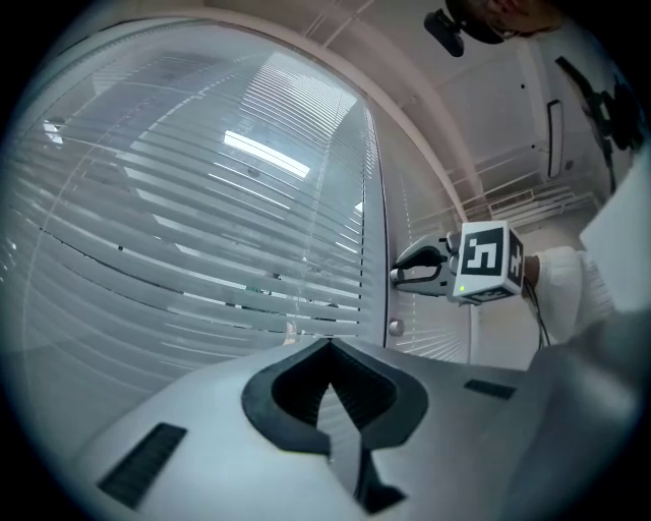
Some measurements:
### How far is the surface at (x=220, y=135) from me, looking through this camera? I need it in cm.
17.2 cm

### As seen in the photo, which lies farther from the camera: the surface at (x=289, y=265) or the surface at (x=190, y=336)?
The surface at (x=289, y=265)

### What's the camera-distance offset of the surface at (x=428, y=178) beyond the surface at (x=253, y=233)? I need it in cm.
72.2 cm

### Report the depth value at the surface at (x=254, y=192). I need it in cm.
19.2 cm

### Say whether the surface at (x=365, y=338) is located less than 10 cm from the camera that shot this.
No

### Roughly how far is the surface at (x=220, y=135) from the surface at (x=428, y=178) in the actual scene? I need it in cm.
122.5 cm

